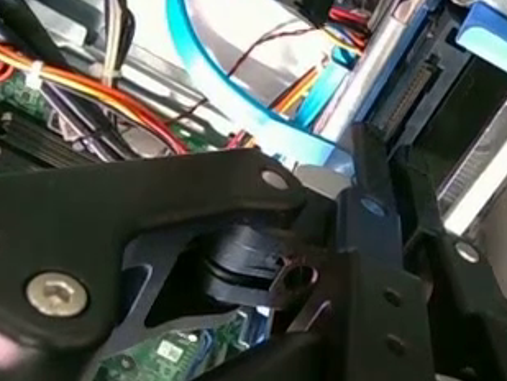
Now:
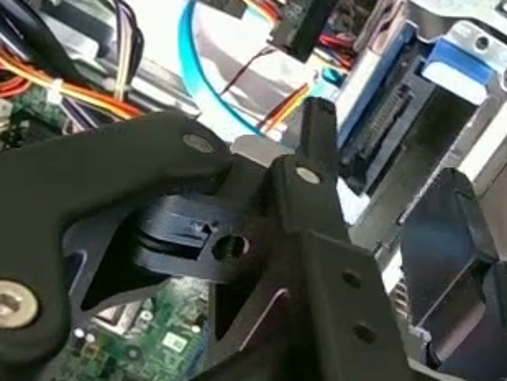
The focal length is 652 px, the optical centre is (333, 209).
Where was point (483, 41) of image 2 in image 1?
out of view
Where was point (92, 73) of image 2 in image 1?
[79, 60]
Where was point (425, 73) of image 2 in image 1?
[460, 40]
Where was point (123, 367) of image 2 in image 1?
[115, 377]
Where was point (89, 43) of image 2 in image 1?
[76, 29]
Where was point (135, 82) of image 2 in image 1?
[125, 70]
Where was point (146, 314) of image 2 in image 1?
hidden
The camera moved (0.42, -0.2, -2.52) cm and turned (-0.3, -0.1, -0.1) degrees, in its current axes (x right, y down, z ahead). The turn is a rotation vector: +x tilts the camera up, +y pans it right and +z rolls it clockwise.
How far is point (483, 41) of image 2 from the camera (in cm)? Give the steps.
In image 1: out of view, so can't triangulate
Estimated depth ≈ 16.3 cm
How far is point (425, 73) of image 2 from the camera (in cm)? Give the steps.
In image 1: (460, 40)
Lens distortion: small
Without the rotation = (460, 40) rotated by (0.3, 0.1, 0.1) degrees = (462, 37)
Disparity in x = 462 - 425 = 37 px
Pixels from centre = 462 - 333 = 129 px
Depth = (focal length * move right - pixels from centre * move ahead) / disparity = (652 * 0.42 - 129 * (-2.52)) / 37 = (273.84 - (-325.08)) / 37 = 598.92 / 37 = 16.2 cm
